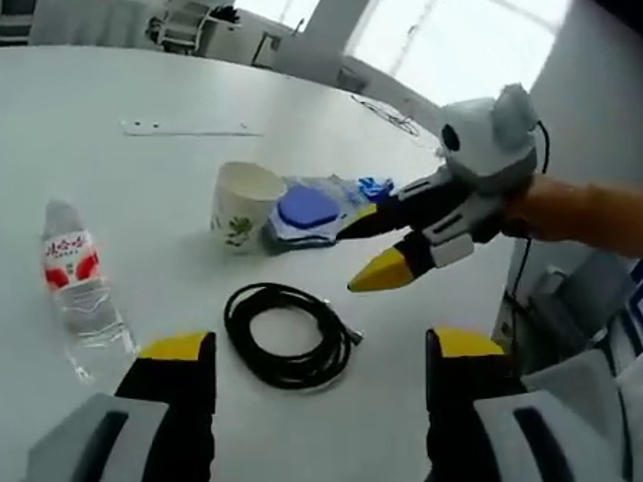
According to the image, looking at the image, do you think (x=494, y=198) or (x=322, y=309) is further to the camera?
(x=322, y=309)

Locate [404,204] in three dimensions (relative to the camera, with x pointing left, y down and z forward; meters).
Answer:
(-0.074, -0.032, 0.265)

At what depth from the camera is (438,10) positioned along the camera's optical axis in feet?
6.315

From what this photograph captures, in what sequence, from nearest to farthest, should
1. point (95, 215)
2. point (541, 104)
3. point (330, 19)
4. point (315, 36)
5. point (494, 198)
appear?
point (494, 198)
point (95, 215)
point (541, 104)
point (330, 19)
point (315, 36)

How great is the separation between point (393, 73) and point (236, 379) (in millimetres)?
2792

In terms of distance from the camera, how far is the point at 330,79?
1746 millimetres

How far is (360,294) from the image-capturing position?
14.32 inches

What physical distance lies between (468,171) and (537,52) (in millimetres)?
2468

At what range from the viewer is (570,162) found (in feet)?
5.253

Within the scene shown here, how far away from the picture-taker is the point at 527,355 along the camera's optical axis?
4.919ft

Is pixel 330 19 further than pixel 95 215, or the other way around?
pixel 330 19

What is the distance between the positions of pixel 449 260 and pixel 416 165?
2.711ft

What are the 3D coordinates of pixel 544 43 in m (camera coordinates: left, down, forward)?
(-1.766, -1.451, 1.483)

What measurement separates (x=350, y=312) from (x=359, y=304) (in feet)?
0.063

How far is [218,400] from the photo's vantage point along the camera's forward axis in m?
0.198

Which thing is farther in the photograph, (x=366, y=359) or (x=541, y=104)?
(x=541, y=104)

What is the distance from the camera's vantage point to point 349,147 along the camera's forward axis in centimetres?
78.4

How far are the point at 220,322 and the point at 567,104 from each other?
8.137ft

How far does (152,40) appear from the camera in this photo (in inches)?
90.54

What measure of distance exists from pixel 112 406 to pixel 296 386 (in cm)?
20.0

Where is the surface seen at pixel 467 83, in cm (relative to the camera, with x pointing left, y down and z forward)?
(-120.3, -124.2, 201.5)

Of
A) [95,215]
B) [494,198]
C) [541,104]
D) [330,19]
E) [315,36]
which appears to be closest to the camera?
[494,198]

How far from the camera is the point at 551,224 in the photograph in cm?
20.8
